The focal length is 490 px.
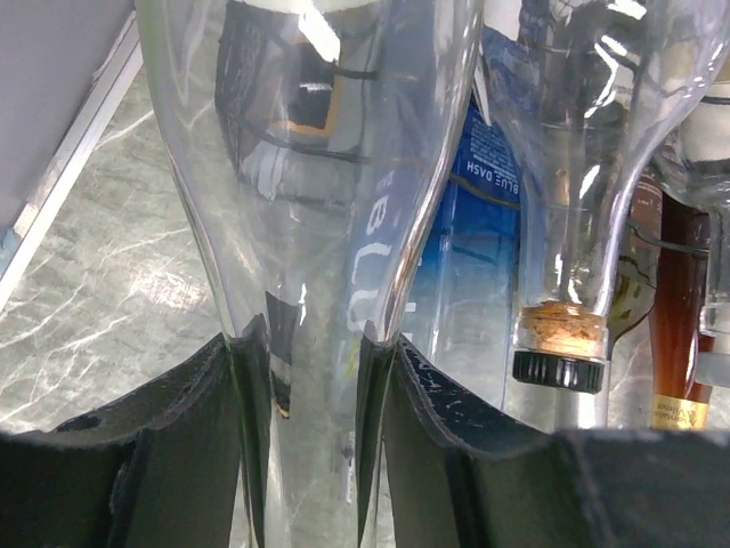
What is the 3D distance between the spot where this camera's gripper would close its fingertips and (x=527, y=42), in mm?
131

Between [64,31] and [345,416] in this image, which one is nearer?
[345,416]

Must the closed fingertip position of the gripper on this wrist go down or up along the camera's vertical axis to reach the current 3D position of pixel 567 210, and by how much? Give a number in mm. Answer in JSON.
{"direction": "up", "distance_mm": 40}

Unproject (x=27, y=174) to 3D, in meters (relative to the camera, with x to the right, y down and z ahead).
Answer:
(-0.206, -0.061, 0.288)

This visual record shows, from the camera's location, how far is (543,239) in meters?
0.174

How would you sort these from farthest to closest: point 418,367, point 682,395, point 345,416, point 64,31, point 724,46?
point 682,395
point 64,31
point 724,46
point 345,416
point 418,367

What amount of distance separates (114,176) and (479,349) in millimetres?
256

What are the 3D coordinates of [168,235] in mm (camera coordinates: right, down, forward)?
(-117, -23, 285)

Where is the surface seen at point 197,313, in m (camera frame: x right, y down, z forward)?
(-0.099, 0.023, 0.287)

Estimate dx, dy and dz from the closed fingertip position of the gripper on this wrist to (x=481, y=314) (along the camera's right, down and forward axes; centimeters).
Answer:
(9.4, 0.9, 19.3)

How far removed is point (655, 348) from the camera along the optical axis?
34.0cm

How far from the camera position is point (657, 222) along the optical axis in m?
0.290

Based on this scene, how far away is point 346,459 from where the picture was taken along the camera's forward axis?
0.129 metres

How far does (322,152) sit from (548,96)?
9.4cm

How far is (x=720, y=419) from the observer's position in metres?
0.397

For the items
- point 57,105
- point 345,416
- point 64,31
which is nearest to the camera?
point 345,416

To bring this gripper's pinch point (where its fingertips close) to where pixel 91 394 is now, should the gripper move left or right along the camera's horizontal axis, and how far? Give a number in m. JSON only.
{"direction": "left", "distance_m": 0.140}

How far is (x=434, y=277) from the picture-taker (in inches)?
12.92

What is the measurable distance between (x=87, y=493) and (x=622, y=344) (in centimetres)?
39.5

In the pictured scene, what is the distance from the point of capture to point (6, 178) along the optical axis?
0.268m

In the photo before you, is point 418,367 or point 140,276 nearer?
point 418,367

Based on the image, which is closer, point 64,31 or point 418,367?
point 418,367

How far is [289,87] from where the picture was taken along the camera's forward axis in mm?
136

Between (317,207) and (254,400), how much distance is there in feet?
0.175

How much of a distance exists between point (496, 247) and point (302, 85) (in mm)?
213

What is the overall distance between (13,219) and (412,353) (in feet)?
0.978

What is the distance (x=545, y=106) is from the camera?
18.0cm
